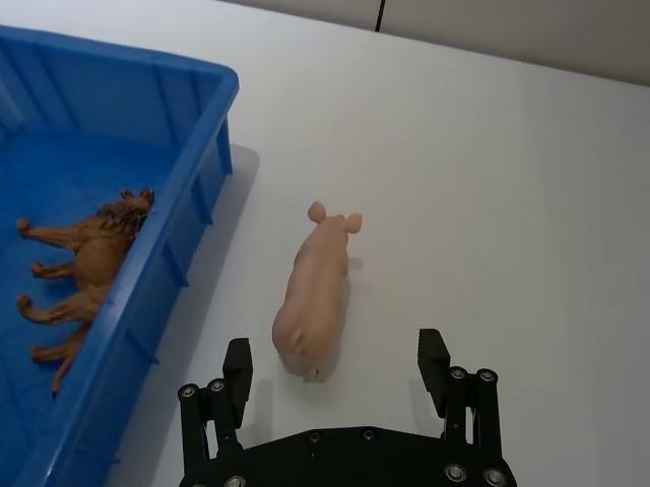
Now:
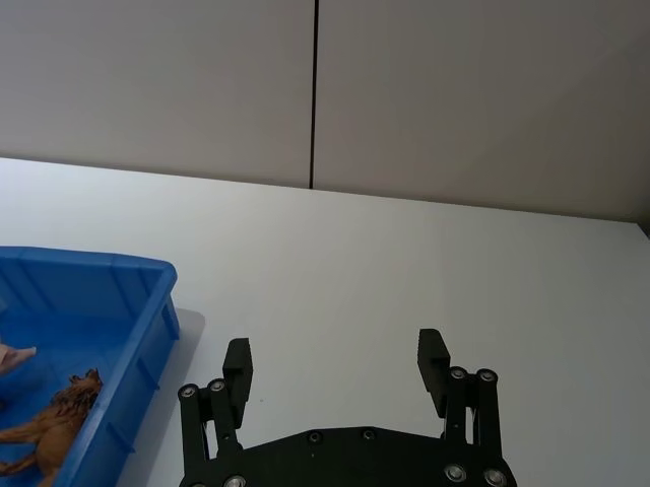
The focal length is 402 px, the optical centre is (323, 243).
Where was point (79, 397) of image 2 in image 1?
[128, 215]
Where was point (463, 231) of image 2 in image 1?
[559, 96]
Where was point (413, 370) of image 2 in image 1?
[505, 234]
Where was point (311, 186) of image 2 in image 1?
[378, 28]
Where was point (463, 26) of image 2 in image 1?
out of view
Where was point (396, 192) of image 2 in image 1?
[480, 45]
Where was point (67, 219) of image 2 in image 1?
[87, 34]
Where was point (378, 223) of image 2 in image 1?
[459, 77]
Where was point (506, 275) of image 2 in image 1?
[610, 147]
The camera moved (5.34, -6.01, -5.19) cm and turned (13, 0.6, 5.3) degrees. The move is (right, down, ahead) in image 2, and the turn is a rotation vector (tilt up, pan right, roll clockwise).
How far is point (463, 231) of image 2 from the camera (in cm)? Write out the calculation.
Same point in image 1: (559, 96)
Lens distortion: small
Without the rotation = (559, 96) rotated by (-13, -0.6, -5.3) degrees = (530, 174)
Disparity in x = 530 - 463 = 67 px
Pixels from centre = 530 - 323 = 207 px
Depth = (focal length × move right - pixels from centre × move ahead) / disparity = (402 × 5.34 - 207 × (-5.19)) / 67 = (2146.68 - (-1074.33)) / 67 = 3221.01 / 67 = 48.1 cm
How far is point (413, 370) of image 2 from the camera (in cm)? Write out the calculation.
Same point in image 1: (505, 234)
Lens distortion: small
Without the rotation = (505, 234) rotated by (-13, -0.6, -5.3) degrees = (505, 309)
Disparity in x = 505 - 413 = 92 px
Pixels from centre = 505 - 323 = 182 px
Depth = (focal length × move right - pixels from centre × move ahead) / disparity = (402 × 5.34 - 182 × (-5.19)) / 92 = (2146.68 - (-944.58)) / 92 = 3091.26 / 92 = 33.6 cm
